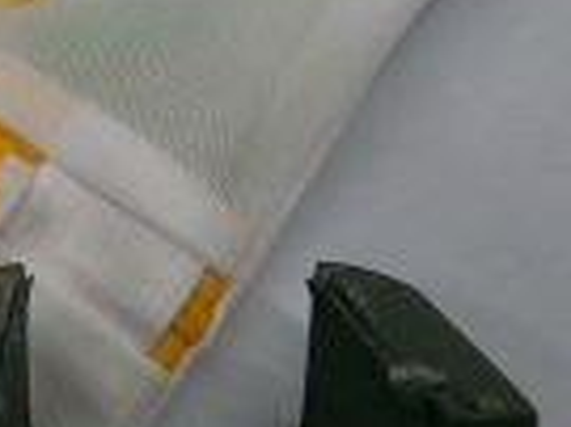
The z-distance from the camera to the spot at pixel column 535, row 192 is 12.4 cm.
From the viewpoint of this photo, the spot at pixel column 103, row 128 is 12.3 cm away.
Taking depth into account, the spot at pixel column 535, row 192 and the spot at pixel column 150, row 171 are 4.9 cm apart.
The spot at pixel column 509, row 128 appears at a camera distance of 12.8 cm.
